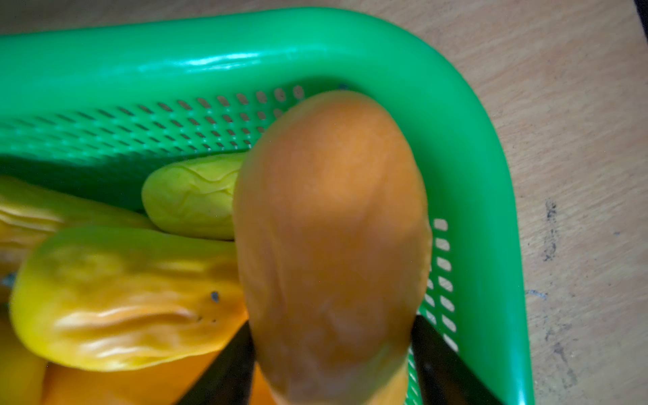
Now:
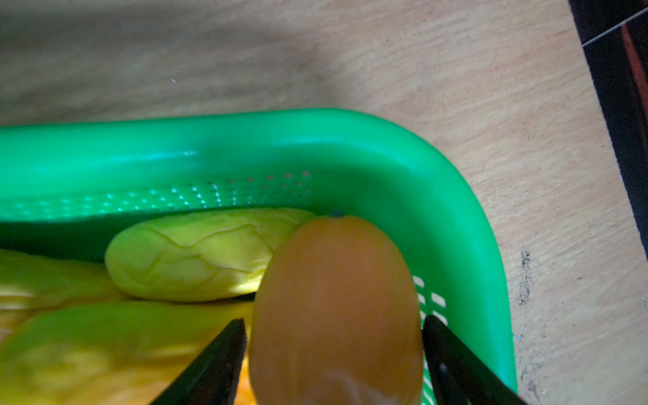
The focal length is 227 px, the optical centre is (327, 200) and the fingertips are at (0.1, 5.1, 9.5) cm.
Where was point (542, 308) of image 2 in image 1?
[571, 266]
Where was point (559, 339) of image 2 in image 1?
[591, 298]
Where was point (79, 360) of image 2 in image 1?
[98, 261]
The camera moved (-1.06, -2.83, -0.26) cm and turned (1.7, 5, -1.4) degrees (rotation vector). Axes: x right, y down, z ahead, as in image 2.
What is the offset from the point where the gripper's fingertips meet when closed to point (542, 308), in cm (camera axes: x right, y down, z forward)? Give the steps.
Same point in image 1: (571, 266)
Lens distortion: small, but non-square pixels can throw off triangulation
Estimated depth ≈ 19.0 cm
Right of the camera ≈ 18.1 cm
Down from the camera ≈ 8.5 cm
From the fingertips = (right, down, depth) - fingertips = (18.1, 8.5, 19.0) - (0.1, 5.1, 9.5) = (18.0, 3.4, 9.5) cm
If I closed now, would that point be between the fingertips? no
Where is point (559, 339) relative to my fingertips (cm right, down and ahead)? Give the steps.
Same point in image 1: (591, 298)
Lens distortion: small, but non-square pixels can throw off triangulation
Estimated depth ≈ 19.1 cm
Right of the camera ≈ 19.6 cm
Down from the camera ≈ 10.9 cm
From the fingertips = (right, down, depth) - fingertips = (19.6, 10.9, 19.1) - (0.1, 5.1, 9.5) = (19.5, 5.8, 9.6) cm
If I closed now, would that point be between the fingertips? no
